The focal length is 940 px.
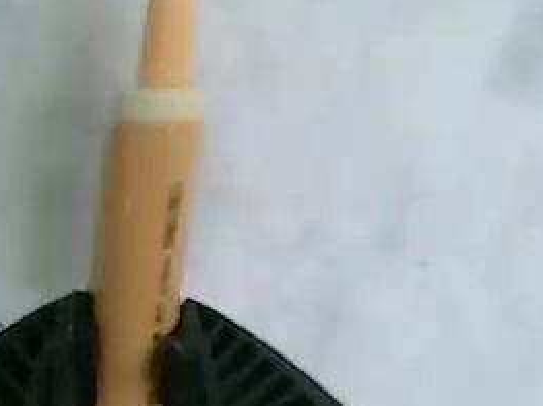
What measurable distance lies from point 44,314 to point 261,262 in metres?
0.04

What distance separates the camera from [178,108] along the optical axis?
0.12 m

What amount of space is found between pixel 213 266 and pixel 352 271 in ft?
0.07

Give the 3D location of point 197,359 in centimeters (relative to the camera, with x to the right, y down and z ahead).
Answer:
(-0.9, 2.0, 11.9)

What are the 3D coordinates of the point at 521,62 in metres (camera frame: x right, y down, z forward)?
(0.034, -0.020, 0.138)

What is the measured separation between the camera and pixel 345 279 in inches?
5.83

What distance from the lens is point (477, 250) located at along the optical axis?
0.15 metres

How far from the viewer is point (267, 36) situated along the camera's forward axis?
132 mm

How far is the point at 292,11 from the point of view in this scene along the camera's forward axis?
0.13m

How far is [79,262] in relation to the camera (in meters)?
0.14

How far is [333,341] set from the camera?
15.2 centimetres

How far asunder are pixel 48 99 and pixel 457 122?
5.9 centimetres

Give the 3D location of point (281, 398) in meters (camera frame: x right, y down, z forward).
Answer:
(0.001, 0.023, 0.112)

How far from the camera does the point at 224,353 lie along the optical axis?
0.400ft

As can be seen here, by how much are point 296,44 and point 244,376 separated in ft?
0.15

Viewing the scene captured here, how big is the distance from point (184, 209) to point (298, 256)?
2.9cm

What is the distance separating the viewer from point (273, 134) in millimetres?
138

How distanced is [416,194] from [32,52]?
2.37 inches
